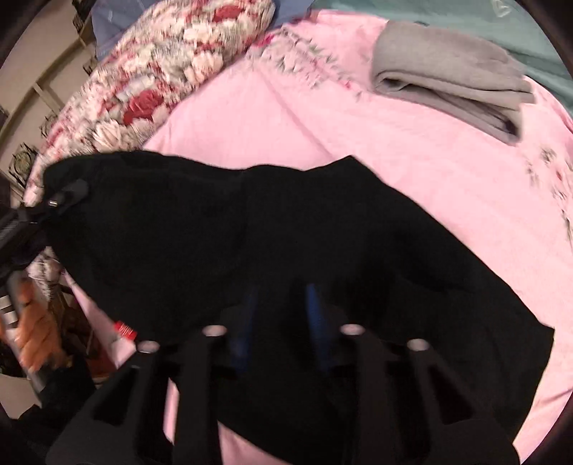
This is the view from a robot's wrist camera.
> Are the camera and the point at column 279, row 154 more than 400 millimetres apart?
no
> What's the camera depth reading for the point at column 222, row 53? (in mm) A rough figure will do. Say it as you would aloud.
three hundred forty-four millimetres
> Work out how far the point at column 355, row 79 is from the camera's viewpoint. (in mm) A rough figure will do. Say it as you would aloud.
two hundred fifty-four millimetres
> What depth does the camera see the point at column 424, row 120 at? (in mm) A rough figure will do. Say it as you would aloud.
two hundred thirteen millimetres
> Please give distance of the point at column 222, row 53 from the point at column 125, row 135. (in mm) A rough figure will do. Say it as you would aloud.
two hundred sixty-seven millimetres
